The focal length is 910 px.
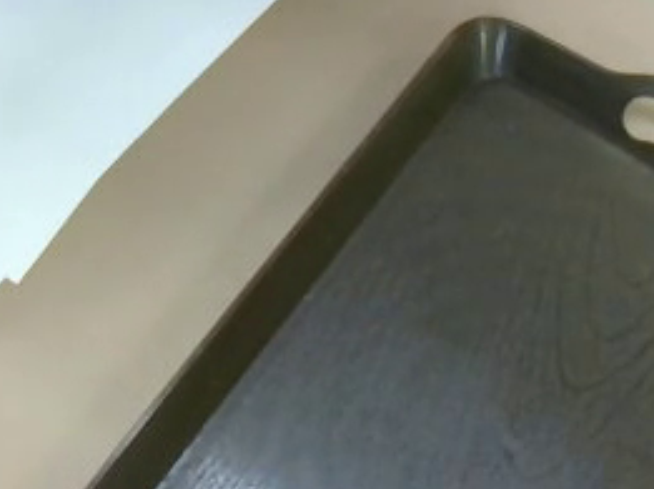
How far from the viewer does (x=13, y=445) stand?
1.434ft

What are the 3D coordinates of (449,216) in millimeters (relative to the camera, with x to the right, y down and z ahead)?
(64, -14, 466)

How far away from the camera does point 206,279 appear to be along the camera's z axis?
0.467m

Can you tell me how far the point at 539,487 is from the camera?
0.405 meters

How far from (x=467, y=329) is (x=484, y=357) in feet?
0.054

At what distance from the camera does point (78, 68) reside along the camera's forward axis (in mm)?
531

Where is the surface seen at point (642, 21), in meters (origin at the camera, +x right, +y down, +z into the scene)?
(0.191, -0.136, 0.514)

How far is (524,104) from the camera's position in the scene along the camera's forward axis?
0.490 meters

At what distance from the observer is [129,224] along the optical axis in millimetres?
484

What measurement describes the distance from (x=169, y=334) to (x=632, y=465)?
24.0 centimetres

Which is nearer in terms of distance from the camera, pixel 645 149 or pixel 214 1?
pixel 645 149

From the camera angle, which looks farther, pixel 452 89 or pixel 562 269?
pixel 452 89

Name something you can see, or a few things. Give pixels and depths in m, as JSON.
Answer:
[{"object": "glossy dark brown tray", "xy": [487, 410], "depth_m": 0.423}]

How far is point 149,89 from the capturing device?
0.520 metres

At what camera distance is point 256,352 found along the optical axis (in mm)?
442

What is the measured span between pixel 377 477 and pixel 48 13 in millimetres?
357

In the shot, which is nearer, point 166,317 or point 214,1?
point 166,317

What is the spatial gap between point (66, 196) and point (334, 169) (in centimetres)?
15.1
